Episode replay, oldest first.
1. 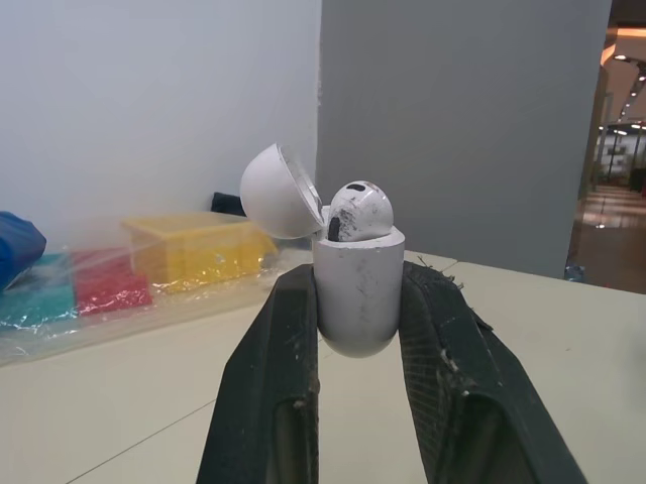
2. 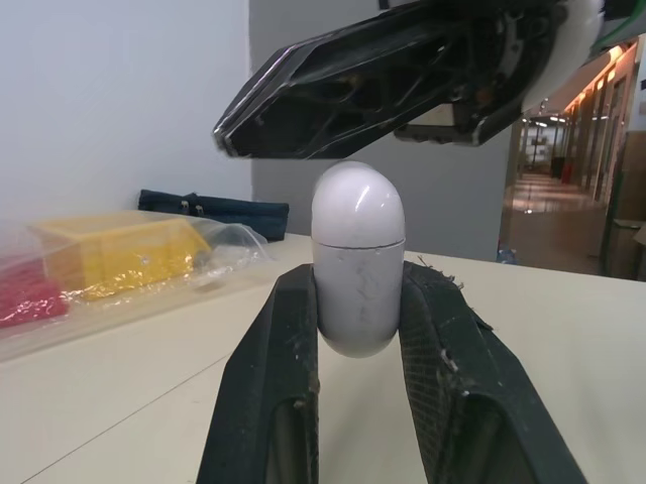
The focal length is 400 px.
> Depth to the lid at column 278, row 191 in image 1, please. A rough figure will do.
8 cm.
